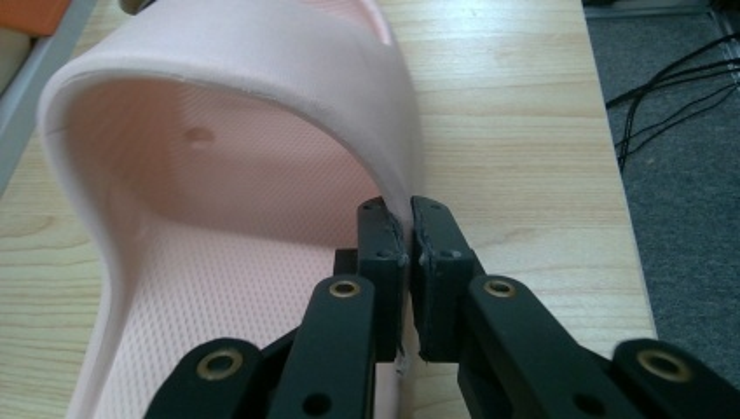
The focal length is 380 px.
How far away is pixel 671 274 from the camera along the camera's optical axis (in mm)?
781

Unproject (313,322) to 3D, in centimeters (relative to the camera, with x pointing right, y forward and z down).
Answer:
(-0.9, 6.2, 1.8)

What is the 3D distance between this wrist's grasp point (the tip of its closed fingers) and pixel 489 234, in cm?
5.1

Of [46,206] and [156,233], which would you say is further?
[46,206]

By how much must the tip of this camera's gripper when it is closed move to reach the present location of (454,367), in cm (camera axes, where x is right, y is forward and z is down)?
(2.0, 1.3, 4.6)

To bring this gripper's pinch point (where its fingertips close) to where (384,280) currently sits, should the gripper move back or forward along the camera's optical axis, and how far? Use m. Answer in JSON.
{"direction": "back", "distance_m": 0.036}

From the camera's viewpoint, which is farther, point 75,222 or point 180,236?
point 75,222

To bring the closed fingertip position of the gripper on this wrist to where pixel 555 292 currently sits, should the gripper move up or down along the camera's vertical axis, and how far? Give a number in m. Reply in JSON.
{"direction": "down", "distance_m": 0.023}

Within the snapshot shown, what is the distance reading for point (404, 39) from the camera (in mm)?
196

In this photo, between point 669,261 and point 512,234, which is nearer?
point 512,234

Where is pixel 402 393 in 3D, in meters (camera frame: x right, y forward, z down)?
(0.010, 0.114, 0.056)

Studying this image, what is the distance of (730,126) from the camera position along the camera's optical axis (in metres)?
0.90

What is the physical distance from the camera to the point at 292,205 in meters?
0.15

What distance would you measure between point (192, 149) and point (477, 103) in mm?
127

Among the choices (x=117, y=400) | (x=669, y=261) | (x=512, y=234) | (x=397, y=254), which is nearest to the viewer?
(x=397, y=254)

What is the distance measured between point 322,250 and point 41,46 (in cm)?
21.3

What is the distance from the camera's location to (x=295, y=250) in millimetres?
137

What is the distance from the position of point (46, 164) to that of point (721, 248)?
3.567 feet

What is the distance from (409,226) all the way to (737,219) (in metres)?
1.06

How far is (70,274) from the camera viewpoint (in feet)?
0.54

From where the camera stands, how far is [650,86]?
0.98m

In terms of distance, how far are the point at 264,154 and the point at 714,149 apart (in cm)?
112.8

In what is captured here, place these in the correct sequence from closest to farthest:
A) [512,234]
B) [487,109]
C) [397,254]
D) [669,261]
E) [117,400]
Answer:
[397,254]
[117,400]
[512,234]
[487,109]
[669,261]

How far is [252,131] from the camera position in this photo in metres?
0.16

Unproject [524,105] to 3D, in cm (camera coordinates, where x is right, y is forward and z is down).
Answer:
(7.0, 17.0, -4.6)

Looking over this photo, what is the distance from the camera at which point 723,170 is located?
2.825 ft

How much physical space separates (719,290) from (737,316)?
0.171ft
